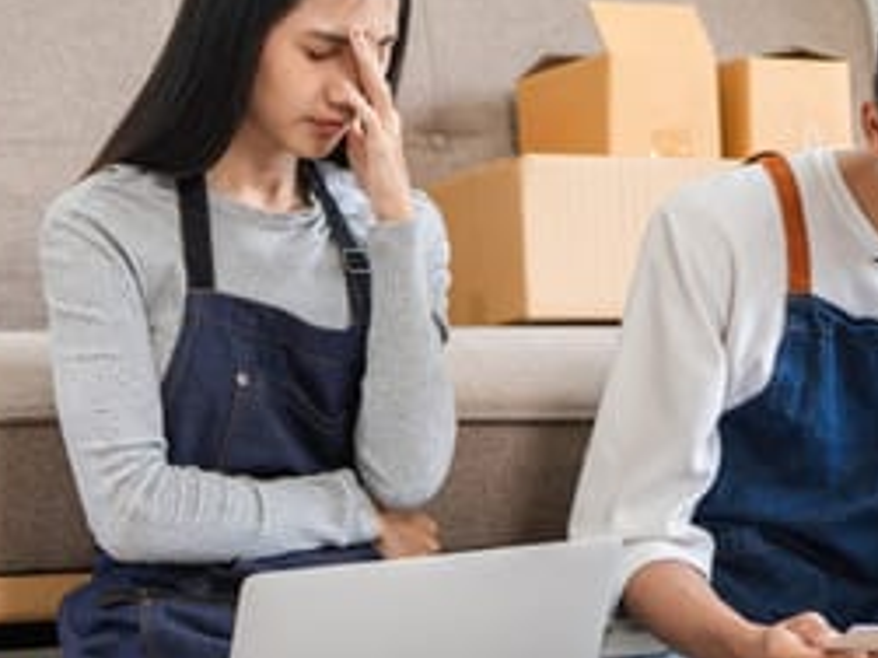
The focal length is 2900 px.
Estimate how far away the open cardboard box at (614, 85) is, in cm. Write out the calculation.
Endpoints: (516, 86), (720, 87)
True span ≈ 21.2 cm
Span in pixels = √((720 − 516)² + (87 − 86)²) = 204 px
Distance = focal length × true span / span in pixels = 2900 × 21.2 / 204 = 301.4 cm
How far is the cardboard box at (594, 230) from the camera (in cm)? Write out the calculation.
Endpoints: (445, 177), (716, 170)
True span ≈ 26.3 cm
Span in pixels = √((716 − 445)² + (177 − 170)²) = 271 px
Distance = focal length × true span / span in pixels = 2900 × 26.3 / 271 = 281.4 cm
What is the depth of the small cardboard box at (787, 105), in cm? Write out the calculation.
Endpoints: (720, 107), (854, 107)
True span ≈ 14.2 cm
Span in pixels = 854 − 720 = 134 px
Distance = focal length × true span / span in pixels = 2900 × 14.2 / 134 = 307.3 cm
